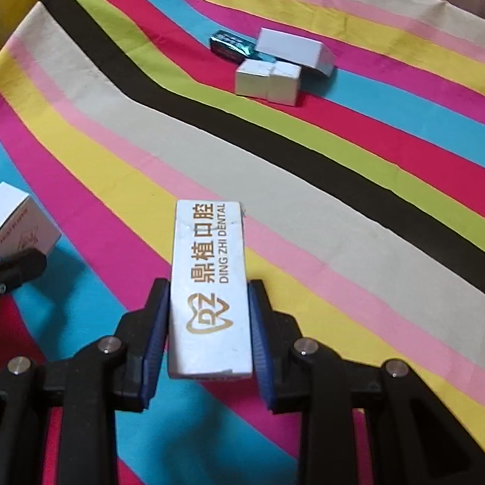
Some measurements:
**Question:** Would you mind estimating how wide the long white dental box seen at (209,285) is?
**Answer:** 3 centimetres.

